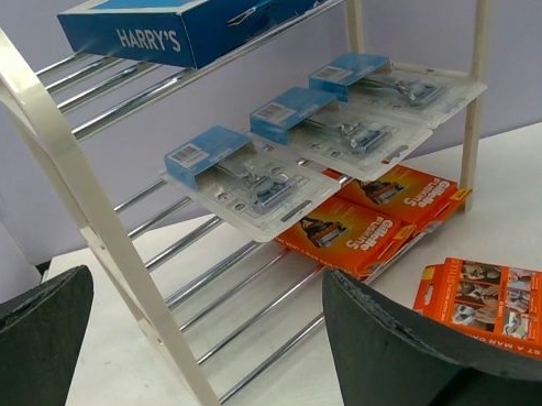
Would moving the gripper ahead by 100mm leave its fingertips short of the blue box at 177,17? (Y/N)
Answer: Y
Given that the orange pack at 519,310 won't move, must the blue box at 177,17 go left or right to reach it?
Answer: right
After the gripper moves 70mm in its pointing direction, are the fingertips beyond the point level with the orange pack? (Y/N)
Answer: N
